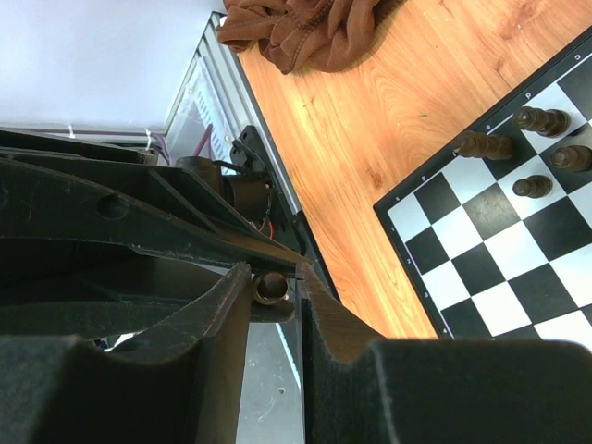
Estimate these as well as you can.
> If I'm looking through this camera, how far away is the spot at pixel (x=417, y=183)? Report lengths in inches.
About 13.2 inches from the camera.
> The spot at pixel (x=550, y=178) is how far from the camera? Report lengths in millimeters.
It's 255 millimeters away.
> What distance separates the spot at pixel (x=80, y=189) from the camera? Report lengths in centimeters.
12.1 centimeters from the camera.
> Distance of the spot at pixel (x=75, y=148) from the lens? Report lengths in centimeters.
15.9 centimeters or so.
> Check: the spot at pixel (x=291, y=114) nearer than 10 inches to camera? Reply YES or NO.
NO.
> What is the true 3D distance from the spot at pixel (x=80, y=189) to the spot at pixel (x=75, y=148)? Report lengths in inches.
Around 1.9 inches.
